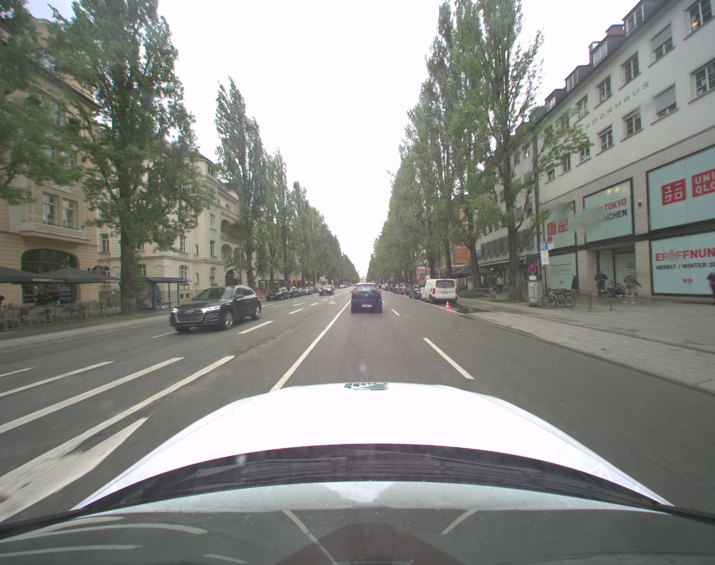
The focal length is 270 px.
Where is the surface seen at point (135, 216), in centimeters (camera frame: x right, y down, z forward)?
(-1647, -456, 1936)

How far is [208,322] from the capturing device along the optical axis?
379 inches

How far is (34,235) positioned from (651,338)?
3231cm

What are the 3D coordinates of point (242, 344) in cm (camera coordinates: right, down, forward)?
(-311, 163, 694)

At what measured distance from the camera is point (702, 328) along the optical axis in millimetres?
7362

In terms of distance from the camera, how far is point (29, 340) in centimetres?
875

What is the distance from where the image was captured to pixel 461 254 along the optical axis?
166 feet

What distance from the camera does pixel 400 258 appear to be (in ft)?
200

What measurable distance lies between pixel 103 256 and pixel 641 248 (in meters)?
51.4

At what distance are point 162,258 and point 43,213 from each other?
40.7 feet

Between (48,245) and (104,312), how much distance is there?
7.16 meters

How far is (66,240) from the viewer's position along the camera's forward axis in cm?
2048

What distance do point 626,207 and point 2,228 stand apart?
40.8 metres

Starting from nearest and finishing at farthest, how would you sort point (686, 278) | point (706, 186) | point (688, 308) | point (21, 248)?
point (688, 308)
point (706, 186)
point (686, 278)
point (21, 248)

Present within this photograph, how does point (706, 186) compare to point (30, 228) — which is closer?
point (706, 186)

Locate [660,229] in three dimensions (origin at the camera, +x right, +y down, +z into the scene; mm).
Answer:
(17325, -2938, 15572)

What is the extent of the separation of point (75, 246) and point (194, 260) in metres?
15.3

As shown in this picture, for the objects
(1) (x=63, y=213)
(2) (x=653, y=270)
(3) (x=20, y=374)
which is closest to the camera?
(3) (x=20, y=374)

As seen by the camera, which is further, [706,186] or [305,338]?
[706,186]

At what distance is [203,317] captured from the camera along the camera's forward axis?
31.6ft

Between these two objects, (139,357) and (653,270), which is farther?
(653,270)

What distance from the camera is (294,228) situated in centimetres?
5461

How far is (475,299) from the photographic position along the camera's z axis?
21378 mm
